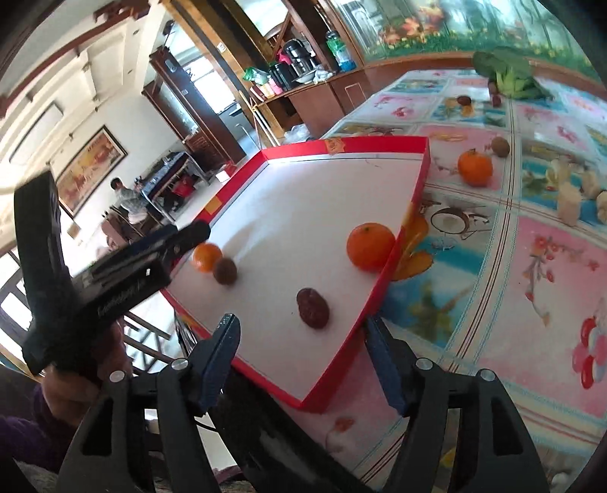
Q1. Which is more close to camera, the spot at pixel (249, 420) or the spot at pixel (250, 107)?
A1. the spot at pixel (249, 420)

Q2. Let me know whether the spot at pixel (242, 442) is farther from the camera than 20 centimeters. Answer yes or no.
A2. no

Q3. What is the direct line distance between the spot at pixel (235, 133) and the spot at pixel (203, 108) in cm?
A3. 107 centimeters

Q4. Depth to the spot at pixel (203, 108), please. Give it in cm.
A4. 276 centimeters

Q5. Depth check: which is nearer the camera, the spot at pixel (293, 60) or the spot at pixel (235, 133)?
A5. the spot at pixel (293, 60)

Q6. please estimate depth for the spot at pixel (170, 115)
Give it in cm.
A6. 340 centimeters

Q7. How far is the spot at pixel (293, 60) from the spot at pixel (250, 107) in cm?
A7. 60 centimeters

